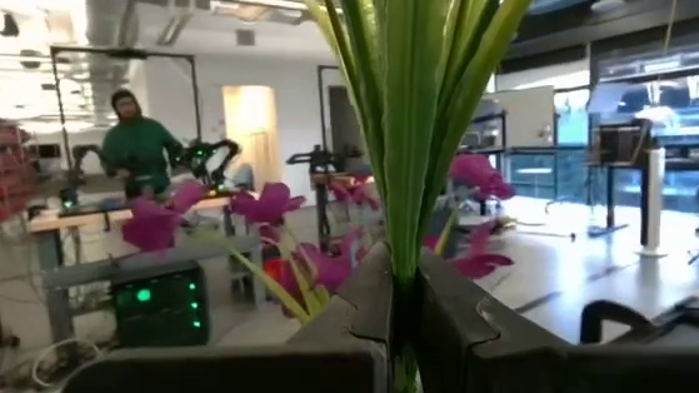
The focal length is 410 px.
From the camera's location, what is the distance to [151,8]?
436.9cm

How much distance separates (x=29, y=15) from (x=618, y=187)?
19.406ft

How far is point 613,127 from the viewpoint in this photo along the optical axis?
360.0cm

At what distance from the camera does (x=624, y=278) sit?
9.150 ft

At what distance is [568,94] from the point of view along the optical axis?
4329mm

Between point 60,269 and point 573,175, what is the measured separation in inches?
177.94

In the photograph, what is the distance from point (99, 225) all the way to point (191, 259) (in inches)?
20.47

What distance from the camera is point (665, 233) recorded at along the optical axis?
3.376 meters

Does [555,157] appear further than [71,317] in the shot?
Yes

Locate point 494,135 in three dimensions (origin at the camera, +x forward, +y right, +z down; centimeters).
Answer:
(407.1, 148.4, -62.0)

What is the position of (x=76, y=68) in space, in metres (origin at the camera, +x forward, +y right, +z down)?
(3.754, -2.490, -1.174)

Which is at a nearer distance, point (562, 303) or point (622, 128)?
point (562, 303)

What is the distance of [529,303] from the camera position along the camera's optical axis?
2524 mm

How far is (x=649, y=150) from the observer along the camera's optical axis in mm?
3239

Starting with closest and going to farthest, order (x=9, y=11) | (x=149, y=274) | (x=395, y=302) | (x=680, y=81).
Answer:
(x=395, y=302) → (x=149, y=274) → (x=680, y=81) → (x=9, y=11)

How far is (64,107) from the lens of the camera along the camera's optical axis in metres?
3.753

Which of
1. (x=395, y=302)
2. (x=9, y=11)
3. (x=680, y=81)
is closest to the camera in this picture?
(x=395, y=302)

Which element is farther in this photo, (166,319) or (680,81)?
(680,81)

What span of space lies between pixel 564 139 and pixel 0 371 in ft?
16.396

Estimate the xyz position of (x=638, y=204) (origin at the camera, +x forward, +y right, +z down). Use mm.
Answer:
(3658, 2705, 76)

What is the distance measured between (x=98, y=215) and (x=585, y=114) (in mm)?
4460

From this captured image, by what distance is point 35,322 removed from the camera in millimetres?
2667

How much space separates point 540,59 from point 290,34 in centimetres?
291.0
